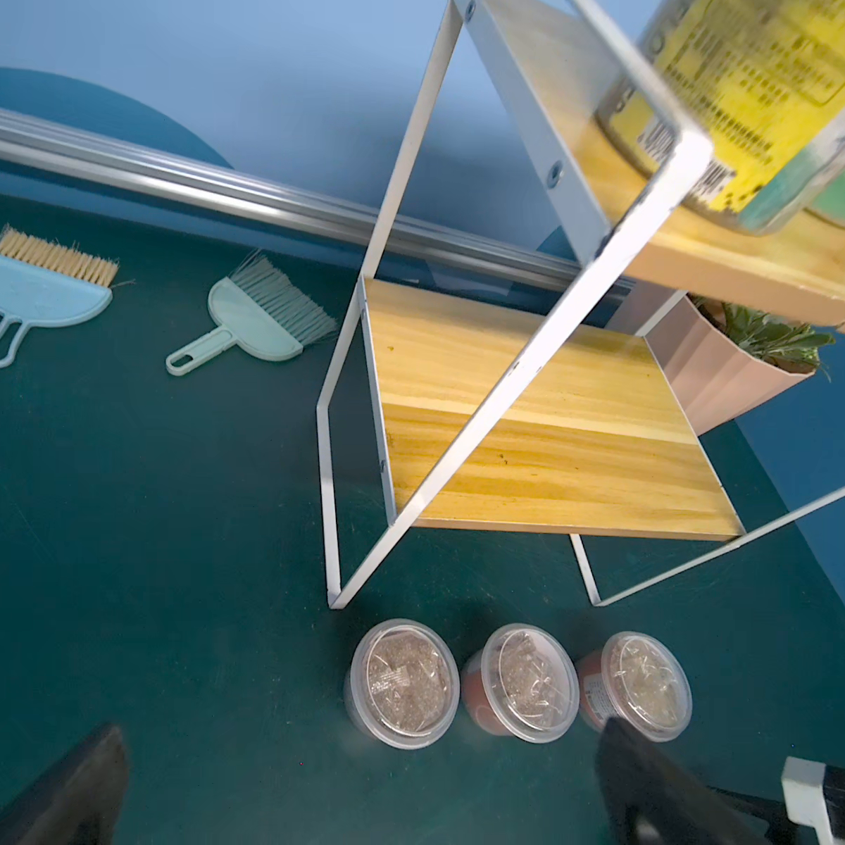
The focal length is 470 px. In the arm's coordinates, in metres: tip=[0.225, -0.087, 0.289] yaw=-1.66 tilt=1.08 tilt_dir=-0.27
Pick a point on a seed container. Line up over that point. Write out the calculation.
Seed container: at (756, 87)
Where the gripper would land: (233, 769)
Error right in the image ≈ 0.092 m
Error up in the image ≈ 0.144 m
Image right, in the arm's axes = (cos(yaw), sin(yaw)) = (cos(-1.66), sin(-1.66)) = (-0.089, -0.996)
Image up, in the arm's axes = (-sin(yaw), cos(yaw)) = (0.996, -0.089)
Move = error right × image right + error up × image up = 0.092 × (-0.089, -0.996) + 0.144 × (0.996, -0.089) = (0.135, -0.104) m
Goal = tip + move = (0.225, -0.087) + (0.135, -0.104) = (0.360, -0.191) m
Distance to move = √(0.135² + (-0.104)²) = 0.170 m
Lined up before the move (within 0.02 m)? 0.170 ≥ 0.02, so no
